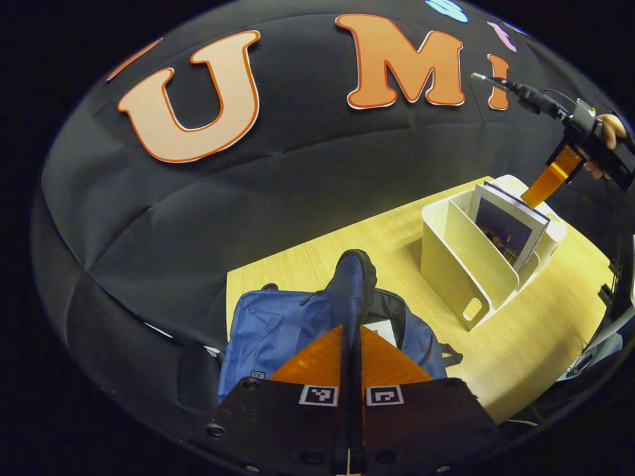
Depth-wise, pixel <496, 362> or pixel <232, 312>: which comes first? Use a full sentence. Answer: Between pixel <496, 362> and pixel <232, 312>, the lens is nearest to pixel <496, 362>.
Work out which of pixel <389, 135> and pixel <286, 309> is closer to the camera. Use a full sentence. Answer: Comparing how far pixel <389, 135> and pixel <286, 309> are from the camera, the nearer is pixel <286, 309>.
Next: depth of pixel <298, 287> minus depth of pixel <481, 301>. In cm, please. Use a full sentence. Answer: The depth offset of pixel <298, 287> relative to pixel <481, 301> is 31.1 cm.
Camera distance of pixel <314, 301>? In cm, please. Use a full sentence. Answer: In camera coordinates, pixel <314, 301> has a depth of 39.1 cm.
Compute the norm of the vector from pixel <314, 301> to pixel <232, 312>. In cm, please. Use a full sentence. Answer: A straight line from pixel <314, 301> to pixel <232, 312> would be 32.8 cm long.
